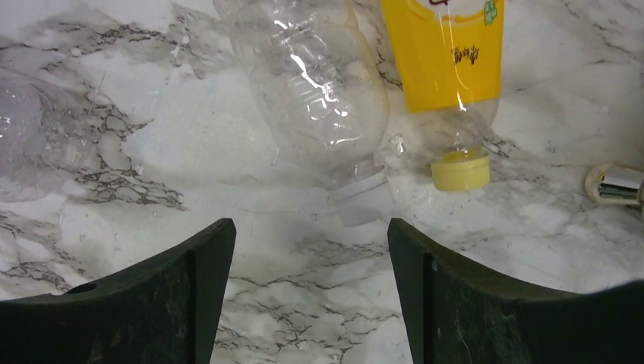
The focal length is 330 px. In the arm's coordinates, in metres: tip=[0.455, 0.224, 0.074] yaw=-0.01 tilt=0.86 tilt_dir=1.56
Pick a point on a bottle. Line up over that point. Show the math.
Bottle: at (45, 147)
Going straight down, the gripper lands at: (312, 212)
Error right in the picture ≈ -0.164 m
Error up in the picture ≈ 0.040 m
Picture right, in the arm's axes = (cos(yaw), sin(yaw)) = (cos(-0.01), sin(-0.01)) = (1.000, -0.010)
Picture up, in the arm's axes = (-sin(yaw), cos(yaw)) = (0.010, 1.000)
Move = error right · picture right + error up · picture up = -0.164 · (1.000, -0.010) + 0.040 · (0.010, 1.000) = (-0.164, 0.042) m
New position = tip + move = (0.455, 0.224) + (-0.164, 0.042) = (0.291, 0.266) m
Length of the move = √((-0.164)² + 0.042²) = 0.169 m
Lined up before the move (within 0.02 m)? 0.169 ≥ 0.02, so no
